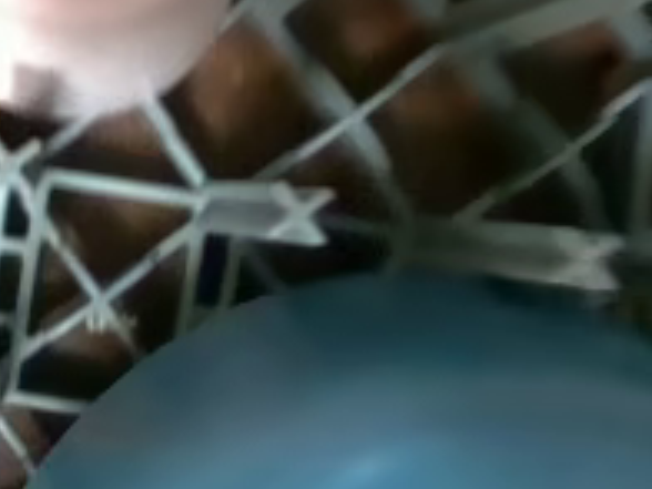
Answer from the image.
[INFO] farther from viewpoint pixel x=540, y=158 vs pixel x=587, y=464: Pixel x=540, y=158
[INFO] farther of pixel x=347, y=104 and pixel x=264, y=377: Pixel x=347, y=104
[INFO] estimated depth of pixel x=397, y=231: 28.0 cm
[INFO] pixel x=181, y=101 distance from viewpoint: 27.4 cm
